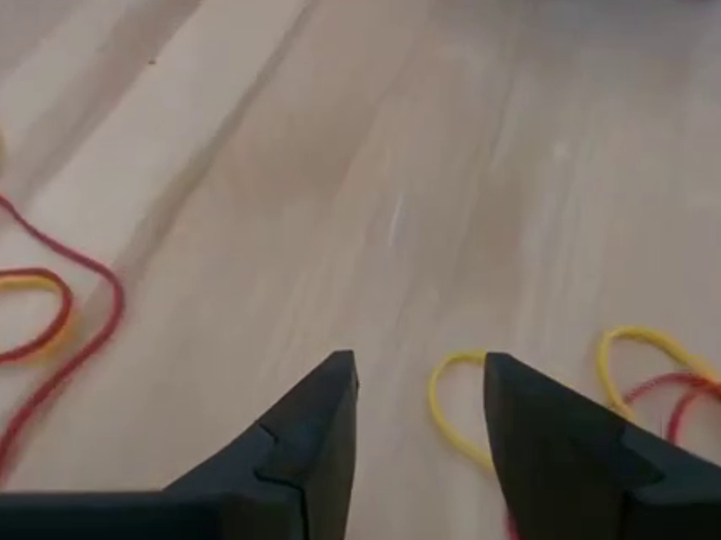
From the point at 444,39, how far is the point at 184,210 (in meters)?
0.134

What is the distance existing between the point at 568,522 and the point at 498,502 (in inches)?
3.23

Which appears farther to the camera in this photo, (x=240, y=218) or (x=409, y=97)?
(x=409, y=97)

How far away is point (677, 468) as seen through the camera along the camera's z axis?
0.208 ft

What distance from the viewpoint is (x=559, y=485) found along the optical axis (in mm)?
71

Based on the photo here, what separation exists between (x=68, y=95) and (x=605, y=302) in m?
0.208

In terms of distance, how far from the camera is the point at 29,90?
0.210 m

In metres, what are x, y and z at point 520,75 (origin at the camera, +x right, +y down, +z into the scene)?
(0.067, -0.081, 0.229)

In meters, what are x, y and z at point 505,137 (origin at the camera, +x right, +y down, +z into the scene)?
(0.056, -0.051, 0.211)

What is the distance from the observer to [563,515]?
70 millimetres

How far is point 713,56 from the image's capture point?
0.795ft

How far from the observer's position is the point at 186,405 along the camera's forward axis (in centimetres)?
15.3

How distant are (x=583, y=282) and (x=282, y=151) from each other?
11.5 centimetres

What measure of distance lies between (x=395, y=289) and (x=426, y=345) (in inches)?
0.82

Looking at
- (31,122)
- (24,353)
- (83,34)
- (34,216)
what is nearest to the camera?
(24,353)

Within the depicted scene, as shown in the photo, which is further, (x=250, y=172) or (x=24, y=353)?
(x=250, y=172)

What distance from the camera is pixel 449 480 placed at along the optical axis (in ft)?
0.481

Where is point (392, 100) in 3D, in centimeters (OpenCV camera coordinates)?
(1.3, -6.7, 21.8)

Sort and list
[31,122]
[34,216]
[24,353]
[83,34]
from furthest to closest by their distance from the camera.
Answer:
[83,34]
[31,122]
[34,216]
[24,353]

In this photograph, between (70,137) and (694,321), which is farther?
(70,137)

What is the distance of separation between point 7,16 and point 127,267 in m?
0.140

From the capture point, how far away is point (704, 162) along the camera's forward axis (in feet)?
0.688

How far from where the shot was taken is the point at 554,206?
195 mm
